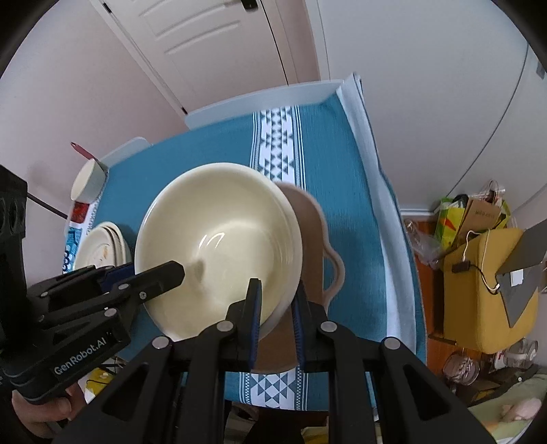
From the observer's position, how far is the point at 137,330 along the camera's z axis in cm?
23.3

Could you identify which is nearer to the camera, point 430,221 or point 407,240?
point 407,240

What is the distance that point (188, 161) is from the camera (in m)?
0.307

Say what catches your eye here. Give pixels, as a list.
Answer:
- pale cup [87, 183]
- small handle [337, 270]

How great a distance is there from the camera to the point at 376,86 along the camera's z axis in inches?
13.90

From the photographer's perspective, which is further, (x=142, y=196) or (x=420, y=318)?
(x=142, y=196)

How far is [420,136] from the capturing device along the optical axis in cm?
46.1

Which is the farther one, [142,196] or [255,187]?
[142,196]

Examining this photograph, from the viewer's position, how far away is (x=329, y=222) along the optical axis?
0.697ft

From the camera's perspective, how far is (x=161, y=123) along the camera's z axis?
3.611 ft

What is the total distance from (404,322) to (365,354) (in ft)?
0.404

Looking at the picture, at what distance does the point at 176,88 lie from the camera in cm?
105.7

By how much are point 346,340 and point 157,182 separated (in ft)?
1.161

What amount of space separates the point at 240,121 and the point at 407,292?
1.050 ft

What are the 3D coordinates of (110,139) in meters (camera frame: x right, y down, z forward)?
(-0.814, -0.462, 0.760)

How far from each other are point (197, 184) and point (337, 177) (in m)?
0.158

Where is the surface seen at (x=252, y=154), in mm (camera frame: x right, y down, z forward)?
(-26, -103, 272)

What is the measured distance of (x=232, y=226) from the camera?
155 mm
